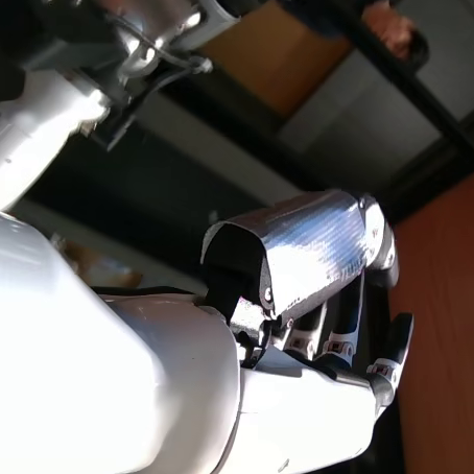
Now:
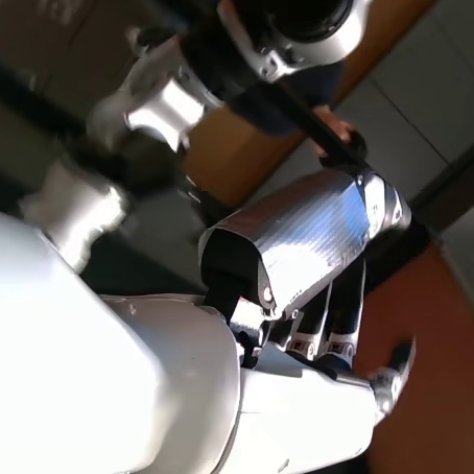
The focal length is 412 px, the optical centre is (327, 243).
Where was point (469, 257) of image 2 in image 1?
out of view
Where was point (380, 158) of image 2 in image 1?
[443, 62]
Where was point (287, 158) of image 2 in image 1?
[341, 62]
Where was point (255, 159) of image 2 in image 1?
[307, 63]
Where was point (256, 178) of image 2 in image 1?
[308, 84]
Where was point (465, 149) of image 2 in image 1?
out of view
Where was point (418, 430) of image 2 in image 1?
[445, 351]
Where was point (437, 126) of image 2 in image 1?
out of view
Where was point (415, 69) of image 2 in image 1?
out of view
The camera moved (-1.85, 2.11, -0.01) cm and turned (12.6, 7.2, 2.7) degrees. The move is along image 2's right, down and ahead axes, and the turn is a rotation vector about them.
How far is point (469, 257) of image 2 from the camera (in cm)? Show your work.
Match in image 1: out of view, so can't triangulate
Estimated depth ≈ 228.6 cm
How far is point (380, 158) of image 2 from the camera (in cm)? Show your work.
Match in image 1: (443, 62)
Lens distortion: small
Corrected for the turn = (443, 62) rotated by (-12.6, -7.2, -2.7) degrees = (377, 162)
Parallax in y = 162 − 158 = 4 px, too small to triangulate
Estimated depth ≈ 225.4 cm
